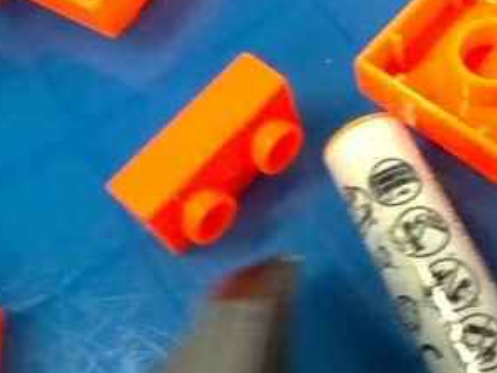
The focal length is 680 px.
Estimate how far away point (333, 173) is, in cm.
11.3
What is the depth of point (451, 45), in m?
0.118
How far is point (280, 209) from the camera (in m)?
0.120
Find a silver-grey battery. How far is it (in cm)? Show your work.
Pixel: (437, 275)
Edges: (387, 288), (473, 244)
Apparent span = sqrt((473 - 387)^2 + (288 - 244)^2) = 97 px
True span ≈ 1.4 cm
Depth = focal length * true span / apparent span = 680 * 1.4 / 97 = 9.8 cm
